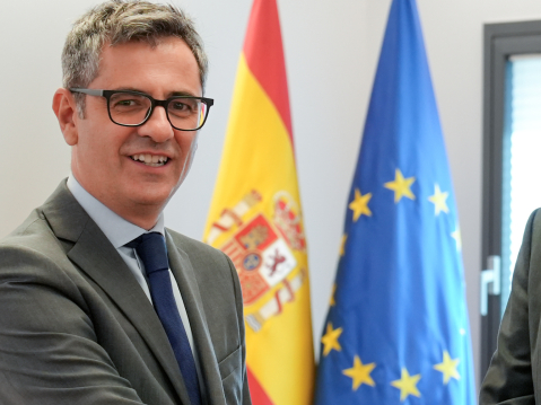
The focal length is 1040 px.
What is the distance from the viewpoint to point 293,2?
4329mm

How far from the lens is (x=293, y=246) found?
361 centimetres

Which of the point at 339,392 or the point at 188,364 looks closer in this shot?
the point at 188,364

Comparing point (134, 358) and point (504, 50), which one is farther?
point (504, 50)

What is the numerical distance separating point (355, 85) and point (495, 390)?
8.96 feet

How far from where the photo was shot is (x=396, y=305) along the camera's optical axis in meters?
3.59

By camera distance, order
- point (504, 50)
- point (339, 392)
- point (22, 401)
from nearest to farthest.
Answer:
point (22, 401) < point (339, 392) < point (504, 50)

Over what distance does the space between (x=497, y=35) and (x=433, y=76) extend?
0.34 meters

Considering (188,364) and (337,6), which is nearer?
(188,364)

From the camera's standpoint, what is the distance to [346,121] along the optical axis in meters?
4.53

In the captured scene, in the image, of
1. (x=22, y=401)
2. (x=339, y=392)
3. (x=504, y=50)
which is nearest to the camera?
(x=22, y=401)

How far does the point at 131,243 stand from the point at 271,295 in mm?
1874

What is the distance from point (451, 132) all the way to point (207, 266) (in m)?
2.67

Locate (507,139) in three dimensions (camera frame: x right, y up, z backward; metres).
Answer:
(0.99, 0.27, -4.27)

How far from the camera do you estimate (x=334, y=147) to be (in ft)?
14.7

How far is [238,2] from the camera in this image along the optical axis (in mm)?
4157

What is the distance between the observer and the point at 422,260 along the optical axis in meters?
3.65

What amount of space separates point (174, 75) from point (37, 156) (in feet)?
6.14

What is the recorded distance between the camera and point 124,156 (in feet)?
5.54

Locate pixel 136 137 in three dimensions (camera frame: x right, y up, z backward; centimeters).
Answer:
(-21, 10, -170)

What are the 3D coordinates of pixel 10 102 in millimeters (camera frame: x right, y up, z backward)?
(-816, 317, -3447)

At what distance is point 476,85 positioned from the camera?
433 centimetres

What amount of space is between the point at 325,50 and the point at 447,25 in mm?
529
